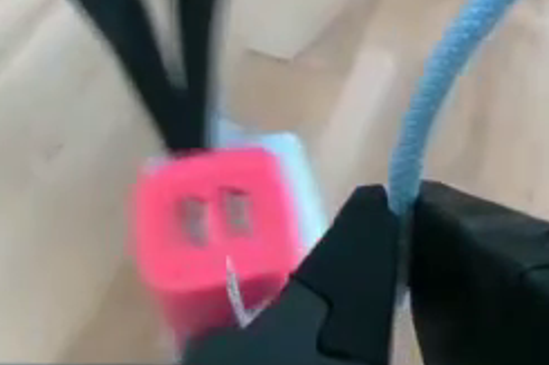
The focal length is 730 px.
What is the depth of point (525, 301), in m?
0.063
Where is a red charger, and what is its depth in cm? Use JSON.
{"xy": [213, 218], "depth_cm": 15.3}
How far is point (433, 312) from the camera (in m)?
0.084
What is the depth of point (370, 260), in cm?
7.8
